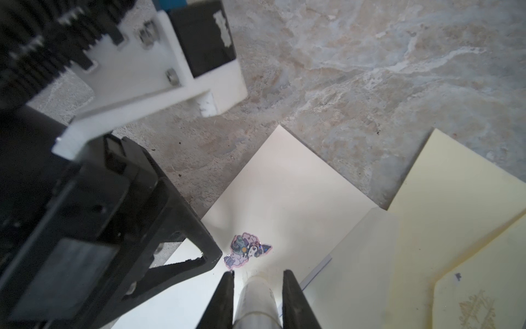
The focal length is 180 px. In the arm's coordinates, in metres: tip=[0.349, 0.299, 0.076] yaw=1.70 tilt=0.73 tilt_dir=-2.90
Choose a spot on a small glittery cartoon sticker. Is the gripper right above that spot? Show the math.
Small glittery cartoon sticker: pixel (247, 250)
Spot straight below the gripper: (259, 262)
Error right in the picture ≈ -0.010 m
Error up in the picture ≈ 0.008 m
Picture right, in the arm's axes = (cos(yaw), sin(yaw)) = (cos(1.70), sin(1.70)) = (-0.129, 0.992)
Picture up, in the arm's axes = (-sin(yaw), cos(yaw)) = (-0.992, -0.129)
Move = error right * picture right + error up * picture up = -0.010 * (-0.129, 0.992) + 0.008 * (-0.992, -0.129) = (-0.007, -0.011) m
Target = tip + move = (0.349, 0.299) + (-0.007, -0.011) = (0.342, 0.288) m
Length of the move = sqrt((-0.007)^2 + (-0.011)^2) = 0.013 m
Lined up (within 0.02 m)? 0.013 < 0.02, so yes
